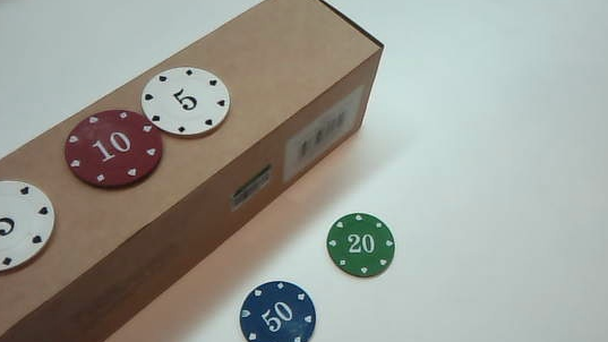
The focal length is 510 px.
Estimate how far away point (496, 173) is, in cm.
32.2
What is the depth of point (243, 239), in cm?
27.8
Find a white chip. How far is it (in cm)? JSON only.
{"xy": [3, 217], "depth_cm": 19.5}
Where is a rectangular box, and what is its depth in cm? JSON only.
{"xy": [296, 63], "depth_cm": 25.3}
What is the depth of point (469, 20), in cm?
38.3
